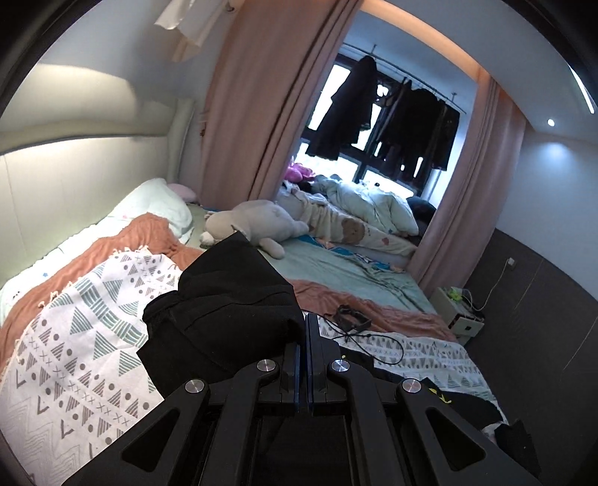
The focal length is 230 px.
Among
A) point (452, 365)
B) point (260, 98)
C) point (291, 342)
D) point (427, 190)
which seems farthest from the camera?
point (427, 190)

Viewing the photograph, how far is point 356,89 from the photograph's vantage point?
133.7 centimetres

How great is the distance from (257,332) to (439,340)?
3.526 feet

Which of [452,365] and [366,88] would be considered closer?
[452,365]

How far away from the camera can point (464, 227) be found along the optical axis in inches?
57.87

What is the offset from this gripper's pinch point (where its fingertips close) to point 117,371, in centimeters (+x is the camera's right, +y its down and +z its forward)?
(-39.7, 20.7, 21.0)

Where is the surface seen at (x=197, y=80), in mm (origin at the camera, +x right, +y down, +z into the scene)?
(-667, -1167, 1050)

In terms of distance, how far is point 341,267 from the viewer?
1.280 m

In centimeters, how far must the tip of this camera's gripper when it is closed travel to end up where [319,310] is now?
72.7

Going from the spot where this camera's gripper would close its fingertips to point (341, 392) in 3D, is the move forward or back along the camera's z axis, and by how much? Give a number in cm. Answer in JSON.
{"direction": "back", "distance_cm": 6.6}

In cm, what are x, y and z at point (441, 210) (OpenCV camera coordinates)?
(102.9, -36.0, 143.3)

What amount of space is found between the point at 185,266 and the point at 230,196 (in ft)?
2.507

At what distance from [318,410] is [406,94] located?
2.275 m

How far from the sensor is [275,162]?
1305mm

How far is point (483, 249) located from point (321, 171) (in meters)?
1.756

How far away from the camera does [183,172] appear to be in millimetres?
1313

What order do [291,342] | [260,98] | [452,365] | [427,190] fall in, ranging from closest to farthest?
1. [291,342]
2. [452,365]
3. [260,98]
4. [427,190]

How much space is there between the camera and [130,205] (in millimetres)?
795

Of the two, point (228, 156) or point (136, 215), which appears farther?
point (228, 156)

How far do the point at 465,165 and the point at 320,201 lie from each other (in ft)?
3.706

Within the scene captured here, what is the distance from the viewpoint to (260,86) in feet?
3.573

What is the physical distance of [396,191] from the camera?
2.272 metres

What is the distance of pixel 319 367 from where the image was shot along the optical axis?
75 millimetres

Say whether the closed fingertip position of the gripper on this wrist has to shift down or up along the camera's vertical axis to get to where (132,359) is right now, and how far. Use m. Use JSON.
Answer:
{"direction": "down", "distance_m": 0.191}

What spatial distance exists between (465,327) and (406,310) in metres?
0.842

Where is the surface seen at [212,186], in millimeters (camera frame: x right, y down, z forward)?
(-565, -475, 1362)

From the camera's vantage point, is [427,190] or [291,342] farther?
[427,190]
